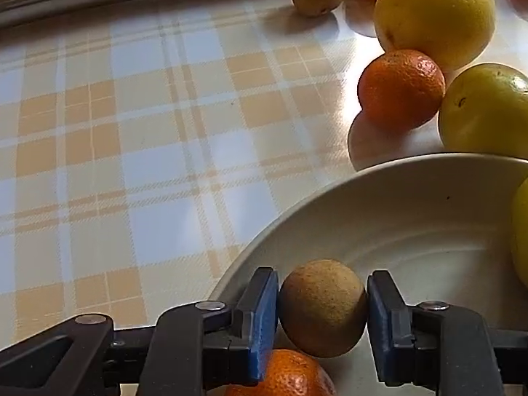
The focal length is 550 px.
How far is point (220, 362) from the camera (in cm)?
9.6
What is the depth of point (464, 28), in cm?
23.8
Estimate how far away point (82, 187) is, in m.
0.21
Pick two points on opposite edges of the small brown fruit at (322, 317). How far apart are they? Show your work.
Real size ≈ 2.7 cm
Edges: (322, 259), (322, 358)
Size in the image = 358 - 259 = 99 px
